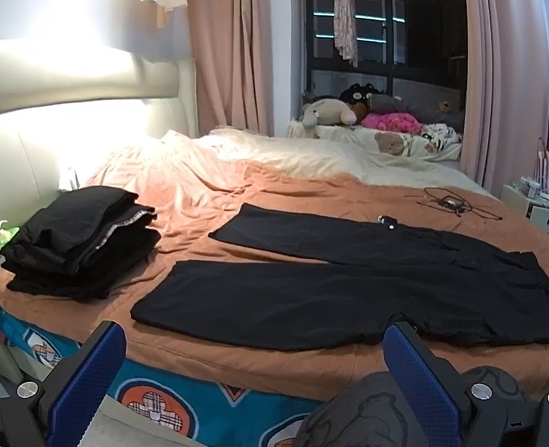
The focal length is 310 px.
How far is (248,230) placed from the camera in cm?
78.7

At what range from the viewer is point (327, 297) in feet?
1.674

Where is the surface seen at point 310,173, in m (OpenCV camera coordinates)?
(0.150, -0.208, 1.284)

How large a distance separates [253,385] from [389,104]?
1.996m

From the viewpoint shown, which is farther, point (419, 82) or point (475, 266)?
point (419, 82)

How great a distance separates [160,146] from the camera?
1.112 meters

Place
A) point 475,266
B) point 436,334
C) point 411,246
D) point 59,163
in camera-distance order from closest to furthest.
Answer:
point 436,334 → point 475,266 → point 411,246 → point 59,163

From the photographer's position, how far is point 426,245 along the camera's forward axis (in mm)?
717

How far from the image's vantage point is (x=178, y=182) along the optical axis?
978 millimetres

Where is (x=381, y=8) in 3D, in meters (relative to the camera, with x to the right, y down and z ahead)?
(0.957, -1.835, 2.090)

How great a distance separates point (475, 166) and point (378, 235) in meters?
1.314

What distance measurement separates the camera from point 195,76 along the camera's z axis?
179.4cm

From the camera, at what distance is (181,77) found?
1.688 metres

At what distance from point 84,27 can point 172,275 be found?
1141mm

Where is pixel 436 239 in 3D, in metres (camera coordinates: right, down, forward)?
(0.433, 0.041, 0.751)

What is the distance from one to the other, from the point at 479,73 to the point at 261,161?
4.622ft

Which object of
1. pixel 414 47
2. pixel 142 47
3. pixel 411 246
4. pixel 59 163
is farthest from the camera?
pixel 414 47

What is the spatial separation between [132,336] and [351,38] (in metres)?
2.190

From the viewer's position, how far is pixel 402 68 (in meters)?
2.249

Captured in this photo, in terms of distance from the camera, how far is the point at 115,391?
44.1 cm

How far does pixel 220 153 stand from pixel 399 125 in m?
1.190

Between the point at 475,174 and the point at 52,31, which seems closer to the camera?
the point at 52,31

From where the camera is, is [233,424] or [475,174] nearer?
[233,424]
